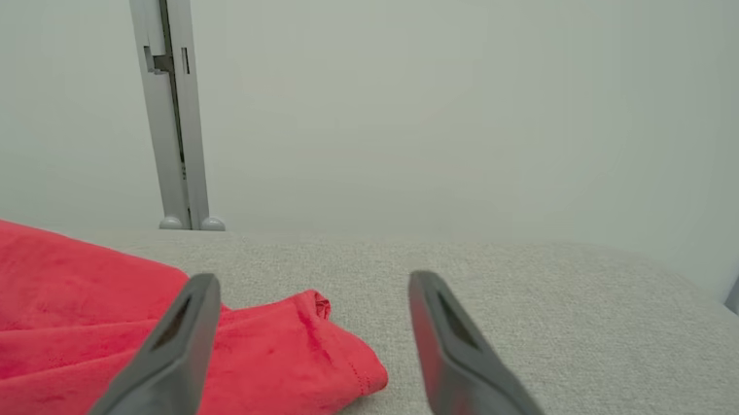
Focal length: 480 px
The surface at [83, 279] vs the surface at [31, 30]: is the first one farther from the camera?
[1] No
[2] Yes
[1] No
Give me the depth of the surface at [403, 224].
[1] 145 inches
[2] 68 inches
[3] 32 inches
[3] 32 inches
What depth does the camera see the surface at [217, 208] at?
[1] 3 inches
[2] 6 inches
[3] 30 inches
[4] 14 inches
[3] 30 inches
What's the distance from my viewpoint to the surface at [317, 384]?
[1] 9 inches
[2] 6 inches
[3] 16 inches
[1] 9 inches
What's the distance between the surface at [317, 384] and the surface at [217, 208]?
[1] 23 inches
[2] 50 inches
[3] 109 inches
[4] 237 inches
[1] 23 inches
Determine the distance from the surface at [83, 279] to the surface at [403, 224].
[1] 23 inches
[2] 47 inches
[1] 23 inches
distance from camera to the surface at [409, 104]?
[1] 29 inches
[2] 17 inches
[1] 29 inches
